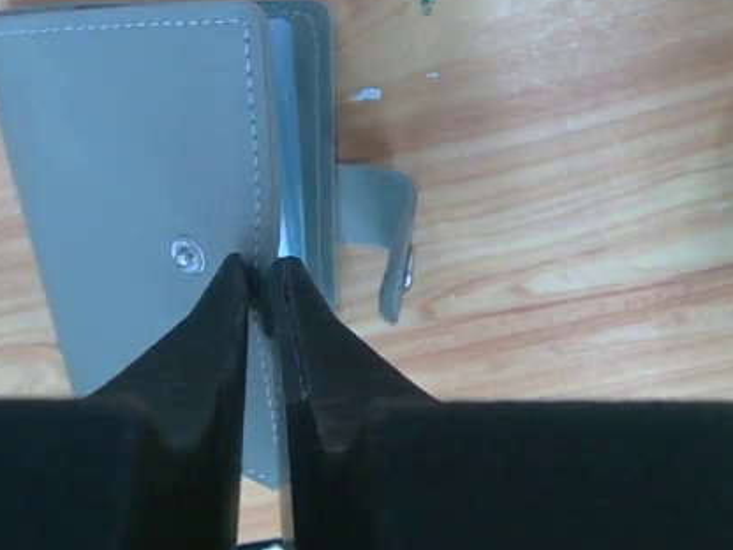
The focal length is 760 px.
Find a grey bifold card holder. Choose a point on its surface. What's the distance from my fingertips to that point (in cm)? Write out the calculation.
Where the fingertips would meet: at (267, 274), depth ~ 14.9 cm
Grey bifold card holder: at (161, 99), depth ~ 14.6 cm
Forward = object depth - fingertip depth = 14.6 - 14.9 = -0.3 cm
Right of the fingertips ~ -2.0 cm
Down from the fingertips ~ -3.4 cm
Straight-line distance = sqrt(forward**2 + right**2 + down**2) = sqrt((-0.3)**2 + (-2.0)**2 + (-3.4)**2) = 4.0 cm
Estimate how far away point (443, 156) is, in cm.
18.5
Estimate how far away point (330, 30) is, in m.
0.17
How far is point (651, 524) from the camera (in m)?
0.03
